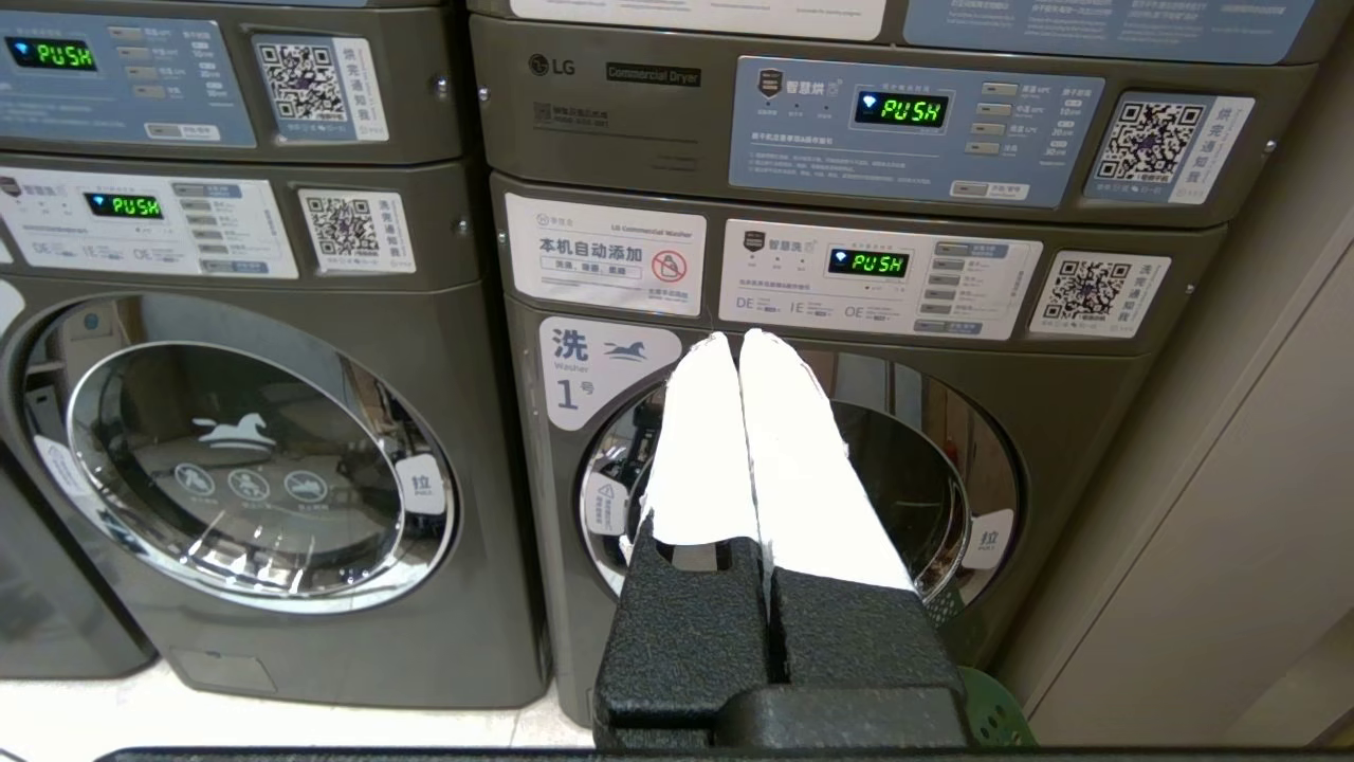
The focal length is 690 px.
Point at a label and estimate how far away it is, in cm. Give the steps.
Pixel: (599, 255)
Opposite edges: (510, 245), (702, 267)
Size in the image = sqrt((702 - 510)**2 + (267 - 245)**2) = 193 px
Real size ~ 19.0 cm
Distance = focal length * real size / size in the image = 690 * 19.0 / 193 = 67.9 cm
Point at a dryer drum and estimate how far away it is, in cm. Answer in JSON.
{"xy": [246, 446], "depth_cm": 87.2}
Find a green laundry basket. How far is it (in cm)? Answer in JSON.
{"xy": [999, 726], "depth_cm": 97.3}
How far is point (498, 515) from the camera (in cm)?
95.4
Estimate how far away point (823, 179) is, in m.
0.586
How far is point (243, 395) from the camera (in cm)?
82.5
